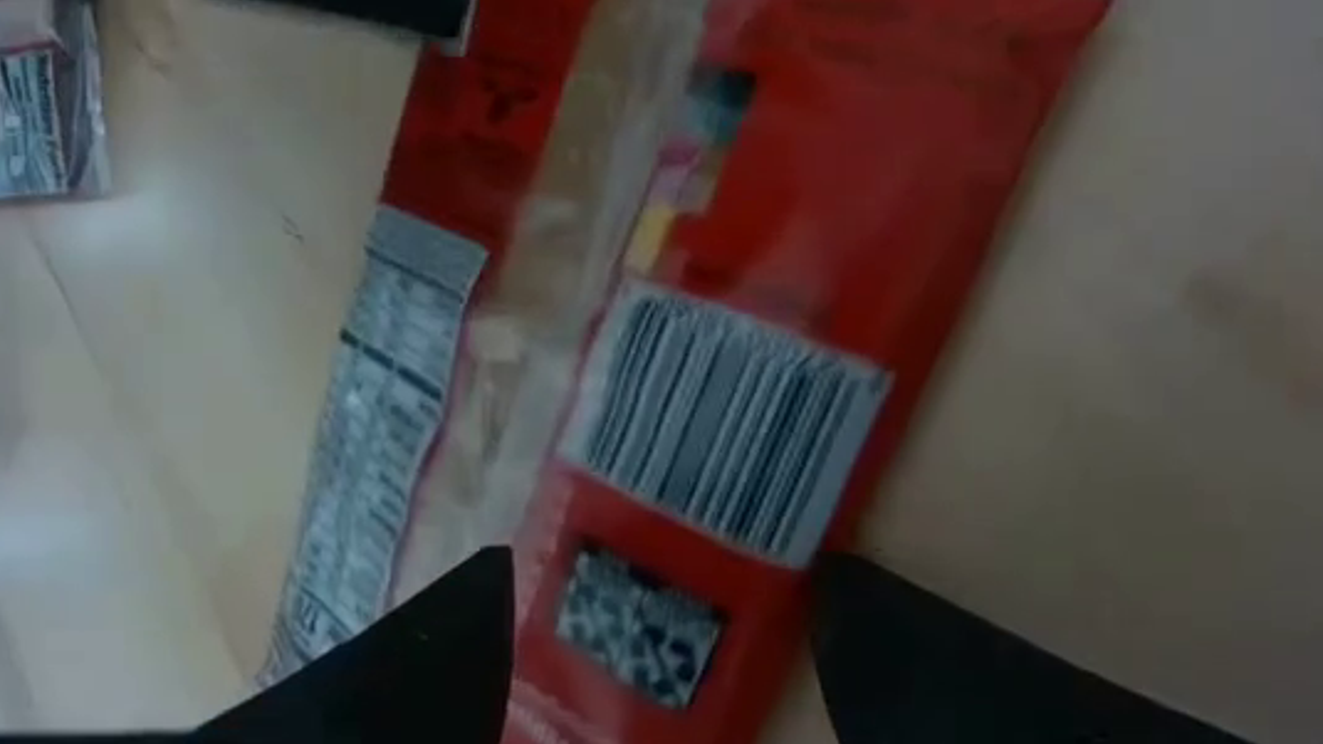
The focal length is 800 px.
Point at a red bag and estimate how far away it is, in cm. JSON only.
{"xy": [842, 156], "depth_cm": 10.1}
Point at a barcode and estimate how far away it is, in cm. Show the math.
Position in the image: (723, 421)
Endpoints: (589, 363), (848, 474)
Span in the image = √((848 − 589)² + (474 − 363)²) = 282 px
Physical span ≈ 4.1 cm
Depth = focal length × physical span / span in the image = 800 × 4.1 / 282 = 11.6 cm
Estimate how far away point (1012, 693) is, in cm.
6.6
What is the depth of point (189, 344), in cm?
19.3
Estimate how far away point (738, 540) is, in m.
0.11
